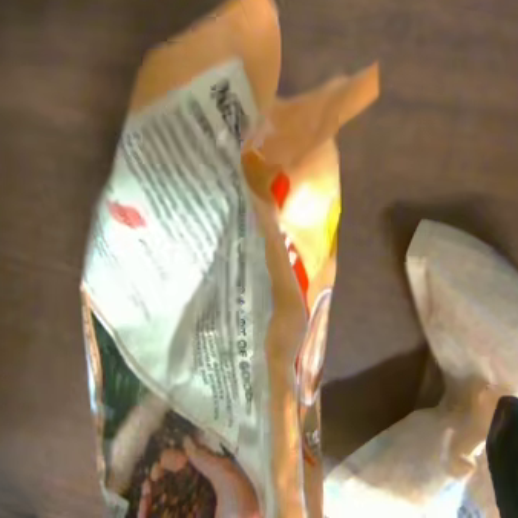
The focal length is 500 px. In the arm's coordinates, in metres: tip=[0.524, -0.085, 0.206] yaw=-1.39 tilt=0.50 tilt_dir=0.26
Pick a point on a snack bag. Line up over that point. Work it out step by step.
Snack bag: pixel (209, 275)
Where the gripper would land: (243, 377)
Gap right in the picture ≈ -0.013 m
Gap up in the picture ≈ 0.029 m
Picture right, in the arm's axes = (cos(yaw), sin(yaw)) = (cos(-1.39), sin(-1.39)) = (0.180, -0.984)
Picture up, in the arm's axes = (-sin(yaw), cos(yaw)) = (0.984, 0.180)
Move = gap right * picture right + gap up * picture up = -0.013 * (0.180, -0.984) + 0.029 * (0.984, 0.180) = (0.026, 0.018) m
Target = tip + move = (0.524, -0.085) + (0.026, 0.018) = (0.550, -0.067) m
Length of the move = sqrt(0.026^2 + 0.018^2) = 0.032 m
Lined up already (within 0.02 m)? 0.032 >= 0.02, so no
